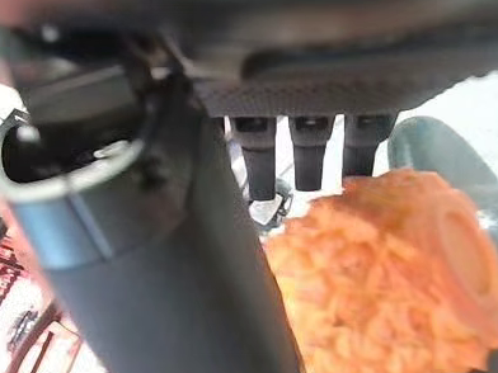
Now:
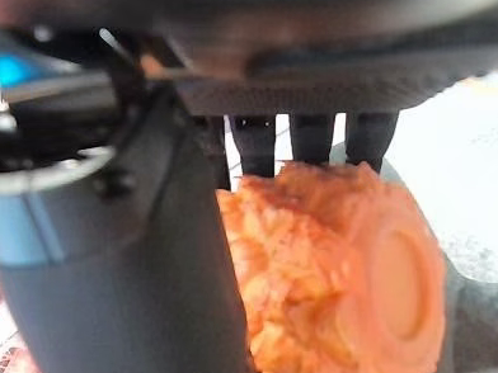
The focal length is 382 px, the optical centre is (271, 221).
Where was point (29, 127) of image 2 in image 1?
on the gripper
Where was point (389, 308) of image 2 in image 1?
[470, 275]
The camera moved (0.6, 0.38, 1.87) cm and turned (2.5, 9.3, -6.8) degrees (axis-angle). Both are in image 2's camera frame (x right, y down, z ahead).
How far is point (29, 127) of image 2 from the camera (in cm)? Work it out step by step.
In image 1: it moves with the camera, so can't triangulate
Depth by eye ≈ 4.8 cm
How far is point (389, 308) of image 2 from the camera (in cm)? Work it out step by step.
In image 1: (470, 275)
Lens distortion: small
Without the rotation = (470, 275) rotated by (-2.5, -9.3, 6.8) degrees = (390, 306)
Disparity in y = 306 − 308 = -2 px, too small to triangulate
Depth by eye ≈ 9.6 cm
